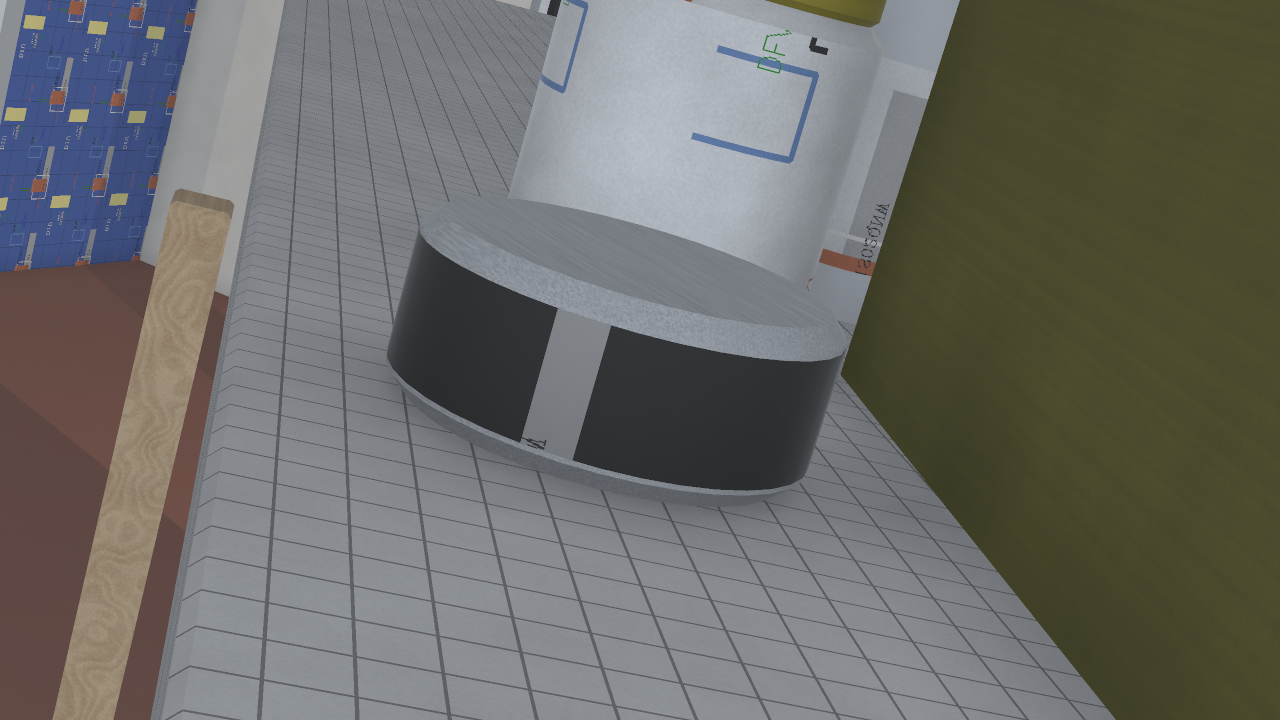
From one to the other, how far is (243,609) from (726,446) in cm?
11.3

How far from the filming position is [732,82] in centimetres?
45.1

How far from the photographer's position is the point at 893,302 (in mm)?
454

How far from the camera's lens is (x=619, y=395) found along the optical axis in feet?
1.063

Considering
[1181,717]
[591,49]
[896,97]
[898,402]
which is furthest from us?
[896,97]

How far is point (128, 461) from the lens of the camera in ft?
5.166

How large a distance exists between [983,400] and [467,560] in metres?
0.140

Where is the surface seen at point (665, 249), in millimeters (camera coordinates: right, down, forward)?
(5, -22, 379)

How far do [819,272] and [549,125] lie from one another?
0.112m

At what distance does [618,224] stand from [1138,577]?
14.0 cm

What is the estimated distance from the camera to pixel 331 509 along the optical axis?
286 millimetres

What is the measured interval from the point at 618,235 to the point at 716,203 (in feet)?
0.277

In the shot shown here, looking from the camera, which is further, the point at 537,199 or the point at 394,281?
the point at 537,199

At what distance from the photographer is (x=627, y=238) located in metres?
0.379

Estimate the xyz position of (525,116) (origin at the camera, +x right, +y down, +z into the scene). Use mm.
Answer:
(-49, -104, 805)

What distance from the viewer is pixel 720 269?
0.375 m

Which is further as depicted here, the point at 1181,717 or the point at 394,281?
the point at 394,281

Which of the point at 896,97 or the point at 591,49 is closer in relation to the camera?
the point at 591,49

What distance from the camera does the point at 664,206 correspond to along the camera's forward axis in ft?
1.505

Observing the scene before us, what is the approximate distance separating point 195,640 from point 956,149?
256 millimetres

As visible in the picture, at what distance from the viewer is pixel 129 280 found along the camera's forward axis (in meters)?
3.677

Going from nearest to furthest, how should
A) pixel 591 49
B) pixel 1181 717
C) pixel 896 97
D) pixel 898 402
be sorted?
1. pixel 1181 717
2. pixel 898 402
3. pixel 591 49
4. pixel 896 97

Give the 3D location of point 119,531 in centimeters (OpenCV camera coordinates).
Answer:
(-44.0, 14.5, 159.0)
